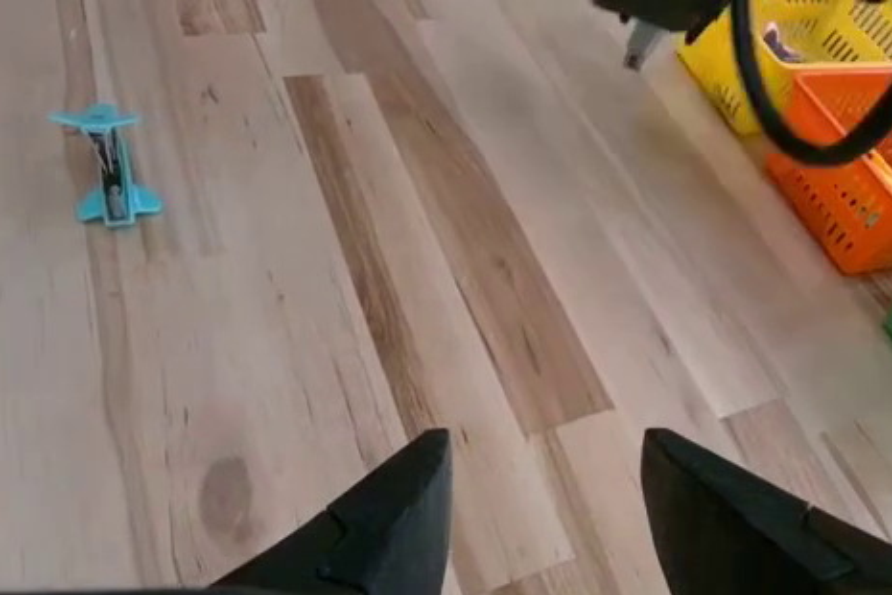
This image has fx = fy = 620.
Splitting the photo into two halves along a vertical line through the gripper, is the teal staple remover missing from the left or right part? Right
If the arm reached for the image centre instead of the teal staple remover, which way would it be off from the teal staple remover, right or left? Right
